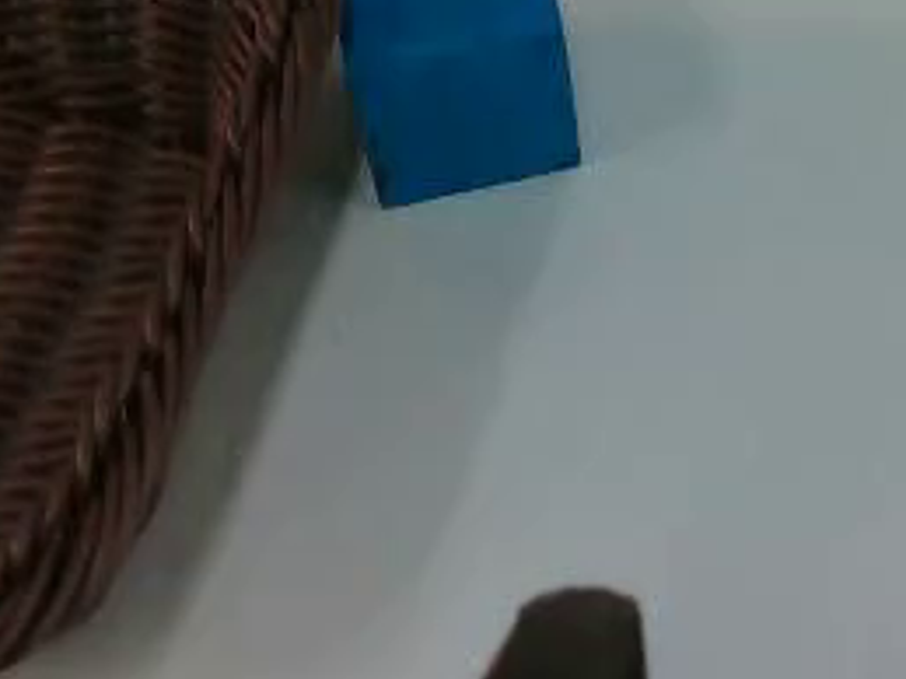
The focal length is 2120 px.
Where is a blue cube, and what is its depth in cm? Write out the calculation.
Pixel: (456, 43)
Edges: (346, 67), (562, 24)
Size in pixels = sqrt((562 - 346)^2 + (67 - 24)^2) = 220 px
Actual size ≈ 4.8 cm
Depth = focal length * actual size / size in pixels = 2120 * 4.8 / 220 = 46.3 cm
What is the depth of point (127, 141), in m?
0.499
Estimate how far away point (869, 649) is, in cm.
42.4
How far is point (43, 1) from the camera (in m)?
0.493
